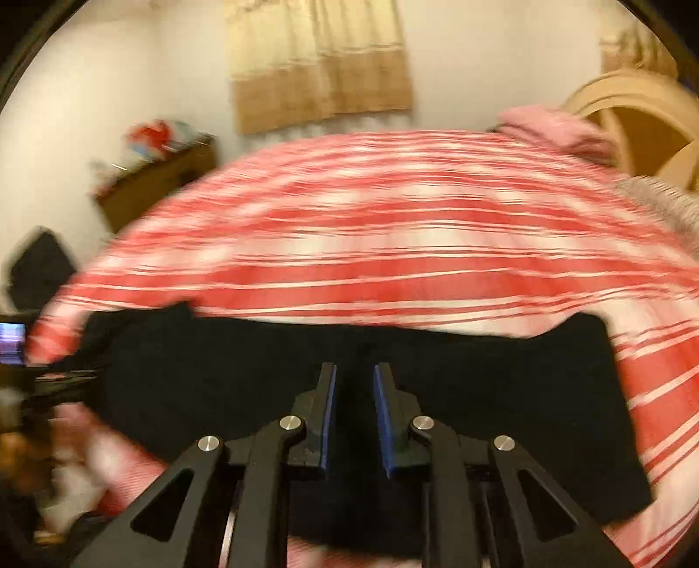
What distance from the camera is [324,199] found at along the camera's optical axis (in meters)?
0.46

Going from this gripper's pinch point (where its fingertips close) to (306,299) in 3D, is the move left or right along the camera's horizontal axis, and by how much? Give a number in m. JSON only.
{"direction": "left", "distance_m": 0.045}

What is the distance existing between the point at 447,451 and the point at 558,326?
172mm

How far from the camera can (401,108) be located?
1693 mm

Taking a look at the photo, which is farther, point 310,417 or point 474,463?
point 310,417

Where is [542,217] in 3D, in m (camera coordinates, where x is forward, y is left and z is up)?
(0.330, -0.301, 0.129)

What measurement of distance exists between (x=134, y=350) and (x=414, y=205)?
426mm

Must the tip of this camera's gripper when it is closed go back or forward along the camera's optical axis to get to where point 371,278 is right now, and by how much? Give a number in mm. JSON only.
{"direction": "forward", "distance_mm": 136}

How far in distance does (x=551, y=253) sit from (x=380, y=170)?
0.43 metres

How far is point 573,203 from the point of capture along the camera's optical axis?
36.7cm

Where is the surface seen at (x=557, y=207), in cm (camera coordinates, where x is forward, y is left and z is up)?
(35.7, -37.0, 16.7)

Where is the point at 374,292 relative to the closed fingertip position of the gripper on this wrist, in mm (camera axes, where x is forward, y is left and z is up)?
(119, -19, 43)

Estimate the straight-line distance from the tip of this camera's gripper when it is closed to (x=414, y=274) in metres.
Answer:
0.15

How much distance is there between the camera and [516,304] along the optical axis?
202mm

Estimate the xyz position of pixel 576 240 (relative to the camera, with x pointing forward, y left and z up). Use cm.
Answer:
(27.2, -31.7, 8.3)

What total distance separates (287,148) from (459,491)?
4.397 feet

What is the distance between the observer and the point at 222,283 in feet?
0.98

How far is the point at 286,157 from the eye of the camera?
896 mm

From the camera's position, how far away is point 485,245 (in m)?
0.28

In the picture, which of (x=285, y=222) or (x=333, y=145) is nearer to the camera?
(x=285, y=222)

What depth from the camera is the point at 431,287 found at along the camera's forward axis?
239 mm

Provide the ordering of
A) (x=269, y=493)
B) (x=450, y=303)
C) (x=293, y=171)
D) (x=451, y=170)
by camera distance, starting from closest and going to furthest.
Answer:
(x=269, y=493) < (x=450, y=303) < (x=451, y=170) < (x=293, y=171)

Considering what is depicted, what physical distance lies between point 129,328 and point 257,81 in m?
2.38

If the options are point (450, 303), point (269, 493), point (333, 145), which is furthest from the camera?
point (333, 145)

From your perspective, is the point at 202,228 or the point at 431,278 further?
the point at 202,228

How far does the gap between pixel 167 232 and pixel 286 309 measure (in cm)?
45.8

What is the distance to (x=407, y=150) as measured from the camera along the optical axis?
2.481ft
